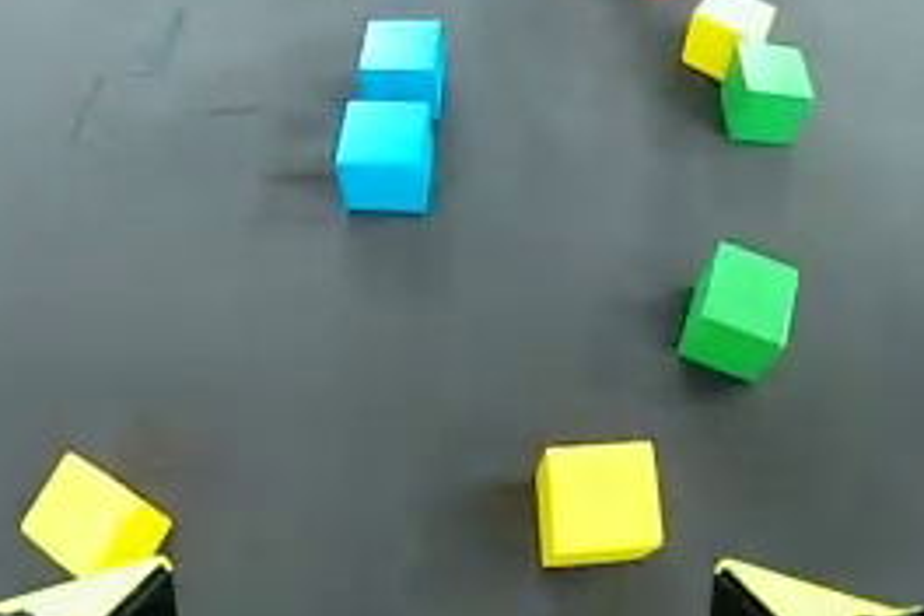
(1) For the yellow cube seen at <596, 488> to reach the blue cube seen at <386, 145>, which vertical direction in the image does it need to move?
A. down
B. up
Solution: B
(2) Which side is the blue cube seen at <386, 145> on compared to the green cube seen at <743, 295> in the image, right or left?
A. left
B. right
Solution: A
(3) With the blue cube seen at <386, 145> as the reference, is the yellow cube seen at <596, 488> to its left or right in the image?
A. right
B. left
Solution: A
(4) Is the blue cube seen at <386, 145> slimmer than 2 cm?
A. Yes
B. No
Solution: B
